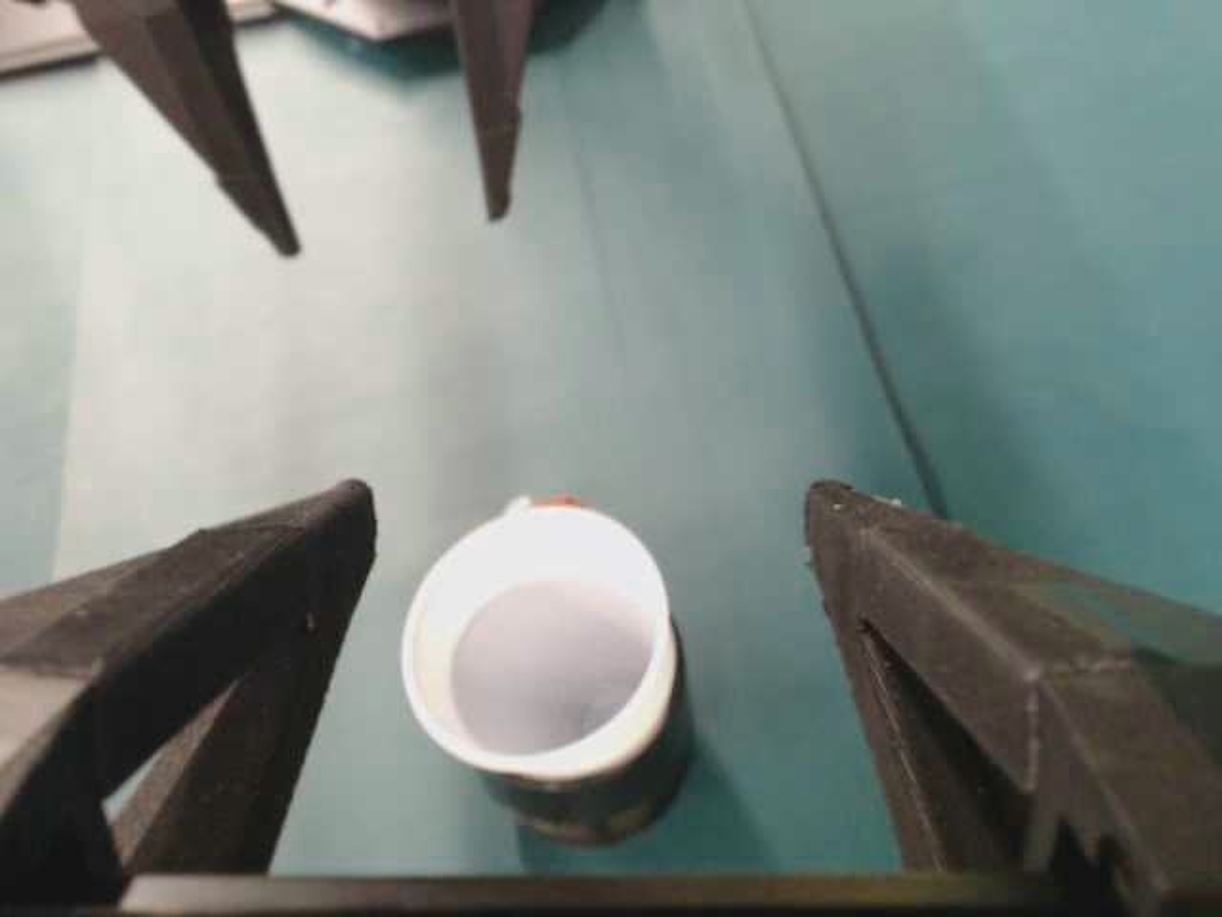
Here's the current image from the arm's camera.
From this photo, how wide is the cup, in centimeters? 7.1 cm
distance from camera to the cup, in centimeters? 38.1 cm
Okay, and how long is the cup, in centimeters? 10.3 cm
